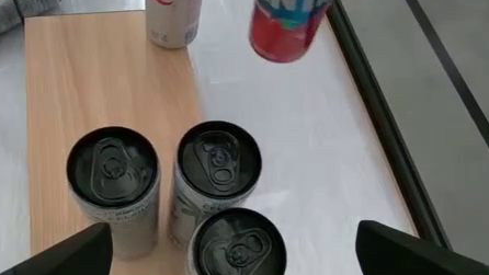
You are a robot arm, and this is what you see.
**To make space for a caption beside the tall can @ (173, 3), away from the red Fanta can @ (291, 8), should the image be padded on the right or left edge?**
left

**To get the tall can @ (173, 3) sharp after focusing on the black-topped metal can @ (237, 252), would the focus have to move farther out?**
yes

**To grab the red Fanta can @ (291, 8) from the side while staying clear of the tall can @ (173, 3), approach from its left or right side, camera's view?**
right

**For an observer way out past the tall can @ (173, 3) and the black-topped metal can @ (237, 252), facing the camera, which would be the foreground object, the black-topped metal can @ (237, 252) or the tall can @ (173, 3)?**
the tall can

**Suppose the photo is turned upside down. Does the black-topped metal can @ (237, 252) end up nearer the top than the red Fanta can @ (291, 8)?**
yes

